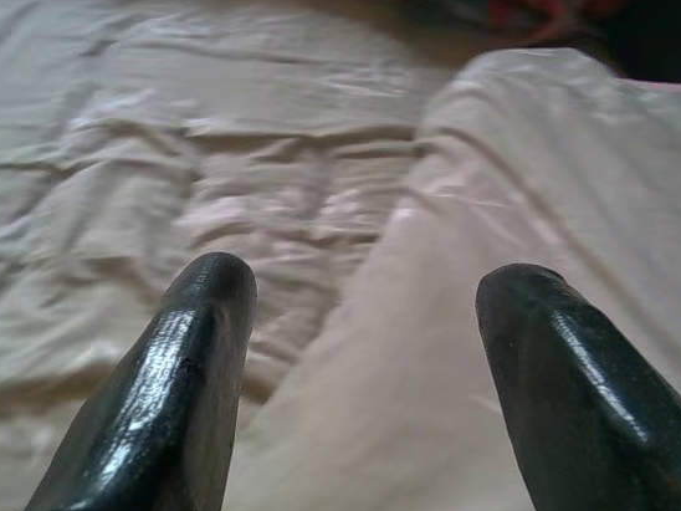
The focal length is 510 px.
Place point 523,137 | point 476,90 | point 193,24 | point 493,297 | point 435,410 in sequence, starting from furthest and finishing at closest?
point 193,24
point 476,90
point 523,137
point 435,410
point 493,297

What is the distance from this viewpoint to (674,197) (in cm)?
39.8

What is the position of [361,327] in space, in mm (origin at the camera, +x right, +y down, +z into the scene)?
(13, 47, 321)

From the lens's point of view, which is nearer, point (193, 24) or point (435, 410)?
point (435, 410)

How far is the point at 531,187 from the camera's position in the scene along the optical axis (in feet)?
1.331

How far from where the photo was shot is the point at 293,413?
293 millimetres

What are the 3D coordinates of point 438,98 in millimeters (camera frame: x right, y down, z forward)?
(111, -179, 567)

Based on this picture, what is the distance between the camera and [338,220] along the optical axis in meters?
0.523

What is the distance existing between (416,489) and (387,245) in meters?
0.199

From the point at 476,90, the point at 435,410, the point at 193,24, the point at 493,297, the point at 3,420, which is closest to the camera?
the point at 493,297

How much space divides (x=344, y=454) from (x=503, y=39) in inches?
31.34

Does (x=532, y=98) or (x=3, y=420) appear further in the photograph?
(x=532, y=98)

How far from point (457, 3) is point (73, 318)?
2.510 ft

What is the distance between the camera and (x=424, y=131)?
1.725 ft

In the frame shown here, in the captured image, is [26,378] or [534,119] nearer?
[26,378]

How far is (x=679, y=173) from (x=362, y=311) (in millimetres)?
305

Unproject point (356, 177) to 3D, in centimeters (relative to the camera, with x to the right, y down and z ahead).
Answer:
(1.7, -8.9, 56.8)

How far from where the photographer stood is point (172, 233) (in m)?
0.484

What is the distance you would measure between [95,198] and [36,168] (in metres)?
0.084

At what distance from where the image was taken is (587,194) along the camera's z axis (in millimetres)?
397

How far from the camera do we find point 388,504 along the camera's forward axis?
0.750 feet

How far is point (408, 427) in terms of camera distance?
0.259 metres

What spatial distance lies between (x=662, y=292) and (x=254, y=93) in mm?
518
